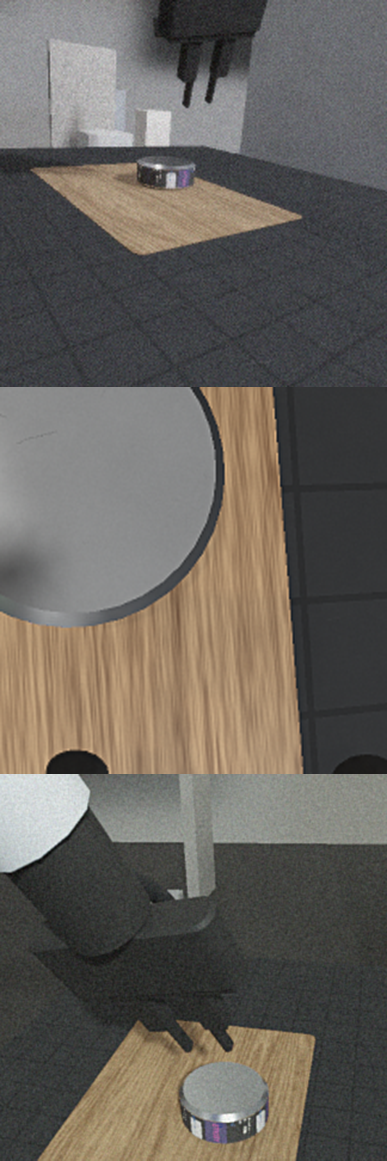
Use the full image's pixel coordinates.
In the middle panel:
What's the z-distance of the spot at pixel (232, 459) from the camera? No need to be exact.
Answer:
21 centimetres
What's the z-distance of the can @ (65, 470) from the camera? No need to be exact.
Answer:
16 centimetres
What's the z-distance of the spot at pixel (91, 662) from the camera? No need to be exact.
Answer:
19 centimetres
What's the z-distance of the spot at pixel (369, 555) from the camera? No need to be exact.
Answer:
22 centimetres
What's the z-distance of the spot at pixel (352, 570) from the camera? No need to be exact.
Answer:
22 centimetres
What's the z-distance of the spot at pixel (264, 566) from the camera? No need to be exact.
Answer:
21 centimetres
